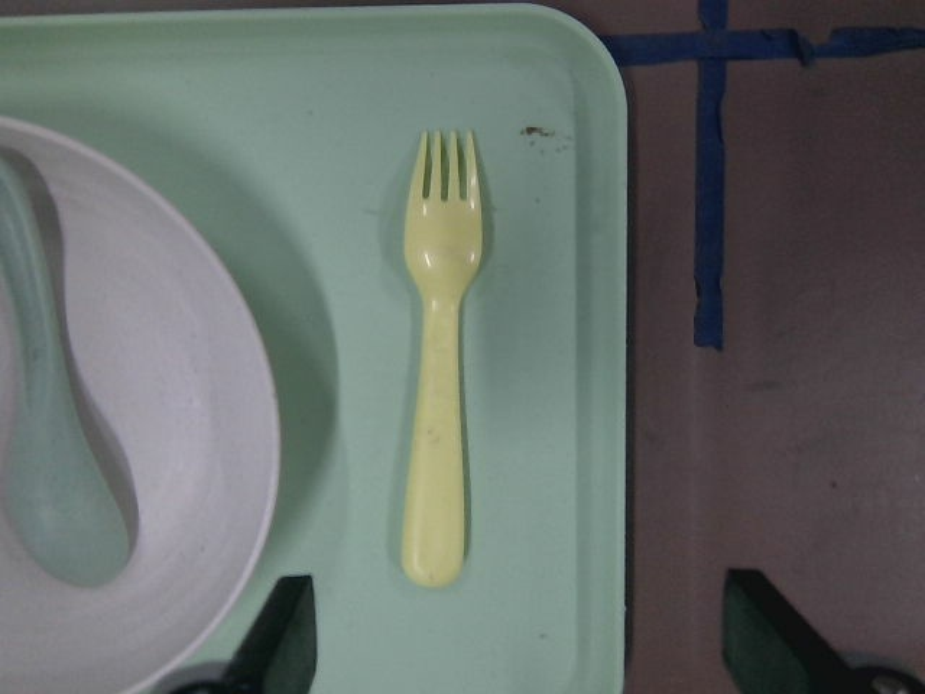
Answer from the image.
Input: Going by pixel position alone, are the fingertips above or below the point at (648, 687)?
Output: The fingertips appear above the point at (648, 687) in the camera image.
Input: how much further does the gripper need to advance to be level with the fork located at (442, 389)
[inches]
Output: Looks like 3.1 in.
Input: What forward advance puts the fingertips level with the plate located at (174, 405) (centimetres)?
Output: 7.1 cm along the approach axis.
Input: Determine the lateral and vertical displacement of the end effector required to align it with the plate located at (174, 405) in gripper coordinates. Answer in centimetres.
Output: The gripper should go 11.2 cm left and 3.1 cm up.
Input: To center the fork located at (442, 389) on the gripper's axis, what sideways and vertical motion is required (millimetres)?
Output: The alignment correction needed for the fork located at (442, 389) in the end effector's frame is 21 mm left and 36 mm up.
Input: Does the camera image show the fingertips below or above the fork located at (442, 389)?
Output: In the camera image, the fingertips are below the fork located at (442, 389).
